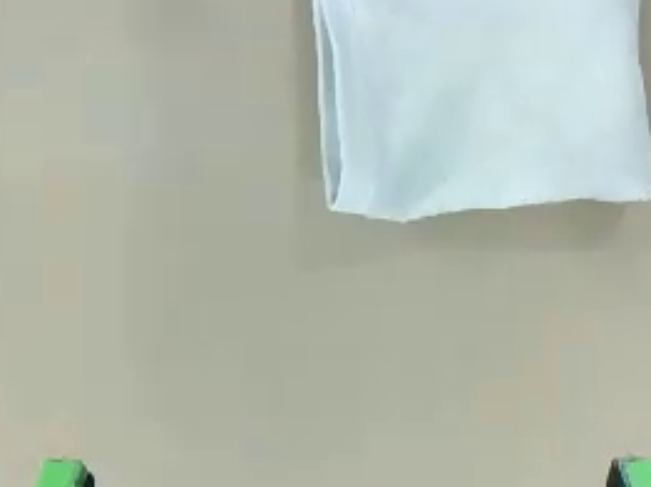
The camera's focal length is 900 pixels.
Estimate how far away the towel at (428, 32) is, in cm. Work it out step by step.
True span: about 16.6 cm
Endpoints: (315, 42), (637, 14)
Span in the image = sqrt((637 - 315)^2 + (42 - 14)^2) = 323 px
Distance from the camera = focal length * true span / span in the image = 900 * 16.6 / 323 = 46.3 cm
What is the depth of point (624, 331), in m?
0.46
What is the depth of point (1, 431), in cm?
53.1
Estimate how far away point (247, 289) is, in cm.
49.7
